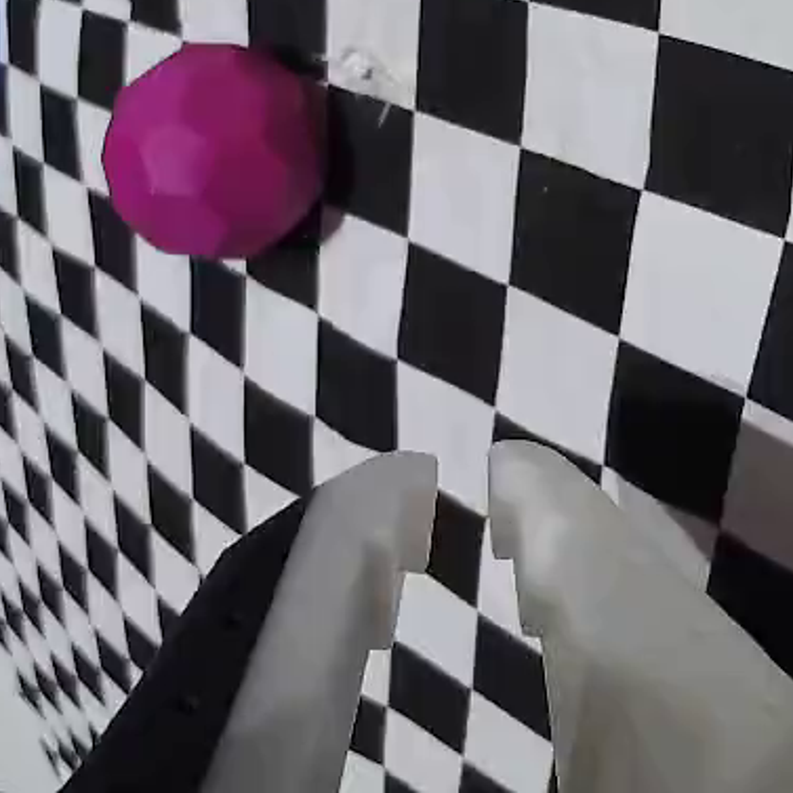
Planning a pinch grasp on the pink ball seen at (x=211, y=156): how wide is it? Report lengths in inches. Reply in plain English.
The pink ball seen at (x=211, y=156) measures 1.3 inches across.
